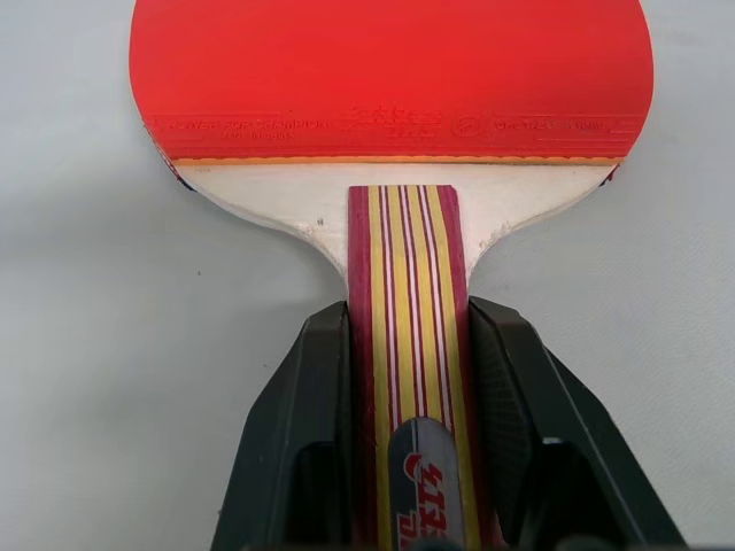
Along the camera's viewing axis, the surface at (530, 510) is 0.062 m out.
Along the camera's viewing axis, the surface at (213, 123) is 0.112 m out.
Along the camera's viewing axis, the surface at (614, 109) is 0.116 m out.
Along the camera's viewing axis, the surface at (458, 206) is 0.105 m out.
